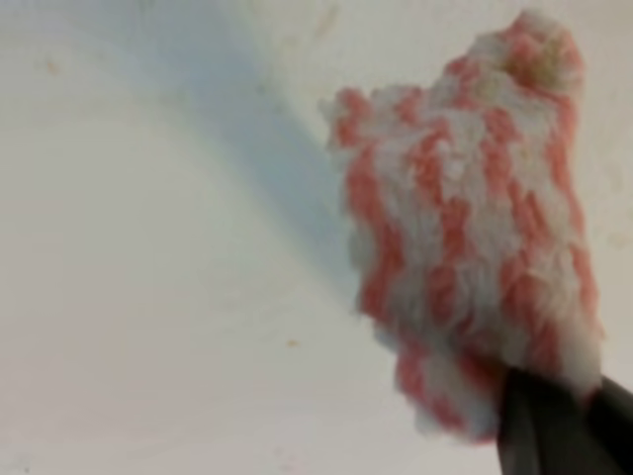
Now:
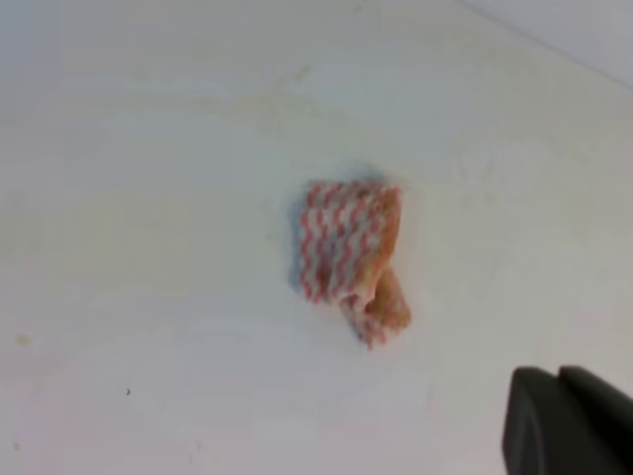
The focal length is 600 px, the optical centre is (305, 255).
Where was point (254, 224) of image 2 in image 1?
[276, 291]
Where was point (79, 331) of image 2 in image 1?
out of view
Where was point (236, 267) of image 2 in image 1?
[256, 366]
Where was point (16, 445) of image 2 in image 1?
out of view
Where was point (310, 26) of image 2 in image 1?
out of view
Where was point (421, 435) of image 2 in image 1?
out of view
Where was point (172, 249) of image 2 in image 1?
[149, 353]
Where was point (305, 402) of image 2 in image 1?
out of view
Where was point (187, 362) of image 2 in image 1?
out of view
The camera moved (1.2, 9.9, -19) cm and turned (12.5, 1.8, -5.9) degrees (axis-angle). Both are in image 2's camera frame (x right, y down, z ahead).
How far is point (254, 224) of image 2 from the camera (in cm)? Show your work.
Same point in image 1: (276, 291)
Lens distortion: small
Corrected for the turn = (276, 291) rotated by (-12.5, -1.8, 5.9) degrees = (245, 422)
Disparity in y = 422 - 224 = 198 px
Pixels from centre = 422 - 255 = 167 px
Depth = (focal length × move down - pixels from centre × move ahead) / disparity = (600 × 9.9 - 167 × (-19)) / 198 = (5940 - (-3173)) / 198 = 9113 / 198 = 46.0 cm
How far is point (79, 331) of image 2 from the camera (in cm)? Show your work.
Same point in image 1: out of view, so can't triangulate
Depth ≈ 42.8 cm
